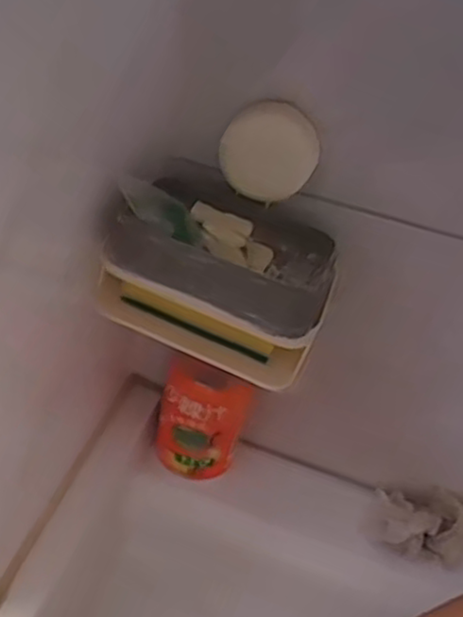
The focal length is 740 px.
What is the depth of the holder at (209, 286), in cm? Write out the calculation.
Opposite edges: (106, 218), (325, 318)
Real size ≈ 14.4 cm
Size in pixels = sqrt((325 - 106)^2 + (318 - 218)^2) = 241 px
Depth = focal length * real size / size in pixels = 740 * 14.4 / 241 = 44.2 cm
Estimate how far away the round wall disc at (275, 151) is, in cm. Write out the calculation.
Opposite edges: (269, 100), (269, 204)
Real size ≈ 6.0 cm
Size in pixels = 204 - 100 = 104 px
Depth = focal length * real size / size in pixels = 740 * 6.0 / 104 = 42.7 cm
